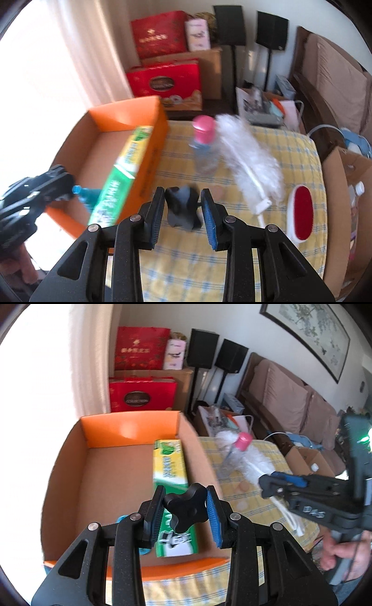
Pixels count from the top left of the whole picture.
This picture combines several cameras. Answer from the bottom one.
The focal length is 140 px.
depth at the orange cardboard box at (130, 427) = 30.6 centimeters.
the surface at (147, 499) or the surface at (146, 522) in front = The surface at (146, 522).
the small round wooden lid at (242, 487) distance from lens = 32.0 centimeters.
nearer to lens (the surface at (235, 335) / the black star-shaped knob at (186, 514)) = The black star-shaped knob at (186, 514).
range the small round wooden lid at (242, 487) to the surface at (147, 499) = 22.0 centimeters.
